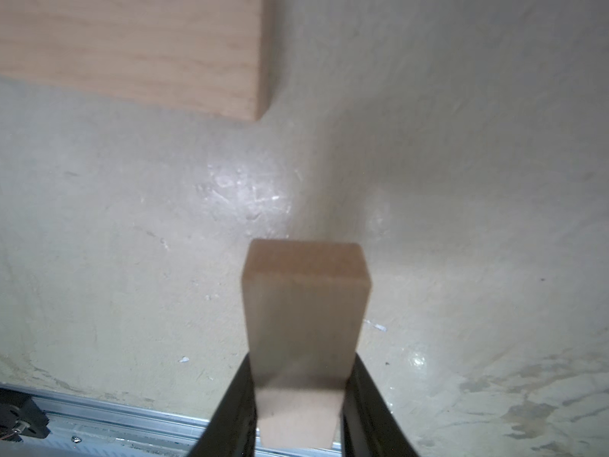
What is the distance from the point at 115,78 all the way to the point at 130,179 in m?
0.042

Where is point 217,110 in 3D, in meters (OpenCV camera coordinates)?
(-0.025, -0.032, 0.073)

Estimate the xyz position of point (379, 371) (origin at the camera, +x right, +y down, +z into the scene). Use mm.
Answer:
(45, 81, 157)

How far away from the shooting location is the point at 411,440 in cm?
20.1

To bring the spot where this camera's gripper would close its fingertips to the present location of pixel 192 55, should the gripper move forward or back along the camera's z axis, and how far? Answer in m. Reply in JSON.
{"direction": "back", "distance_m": 0.029}

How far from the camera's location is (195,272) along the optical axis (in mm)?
126

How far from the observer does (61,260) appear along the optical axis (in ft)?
0.436

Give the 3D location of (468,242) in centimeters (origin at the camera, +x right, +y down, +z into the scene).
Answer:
(6.6, 0.5, 10.4)

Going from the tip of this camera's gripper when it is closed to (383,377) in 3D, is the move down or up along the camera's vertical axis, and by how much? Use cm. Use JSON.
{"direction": "down", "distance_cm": 3.6}

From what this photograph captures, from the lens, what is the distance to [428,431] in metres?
0.190

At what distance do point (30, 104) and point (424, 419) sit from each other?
0.266 m

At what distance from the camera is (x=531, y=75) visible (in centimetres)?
7.4

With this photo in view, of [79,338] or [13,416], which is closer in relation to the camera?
[79,338]

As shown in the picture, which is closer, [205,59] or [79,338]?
[205,59]

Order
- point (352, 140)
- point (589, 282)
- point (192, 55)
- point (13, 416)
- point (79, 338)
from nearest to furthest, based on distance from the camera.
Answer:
point (192, 55) → point (352, 140) → point (589, 282) → point (79, 338) → point (13, 416)

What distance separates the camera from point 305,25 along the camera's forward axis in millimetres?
73

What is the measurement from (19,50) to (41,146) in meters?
0.043

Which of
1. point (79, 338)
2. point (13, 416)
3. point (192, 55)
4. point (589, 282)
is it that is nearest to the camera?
point (192, 55)

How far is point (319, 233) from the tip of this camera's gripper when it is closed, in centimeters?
5.0

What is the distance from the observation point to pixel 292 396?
8.2 centimetres

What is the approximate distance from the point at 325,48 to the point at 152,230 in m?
0.099

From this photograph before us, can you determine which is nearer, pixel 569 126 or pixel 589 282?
pixel 569 126

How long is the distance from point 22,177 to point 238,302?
107mm

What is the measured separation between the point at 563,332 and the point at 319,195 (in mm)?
135

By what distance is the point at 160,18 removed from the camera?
0.207 ft

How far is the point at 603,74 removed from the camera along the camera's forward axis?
2.84 inches

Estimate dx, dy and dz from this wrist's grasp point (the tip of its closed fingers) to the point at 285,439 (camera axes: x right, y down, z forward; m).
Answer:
(-0.007, 0.026, 0.004)
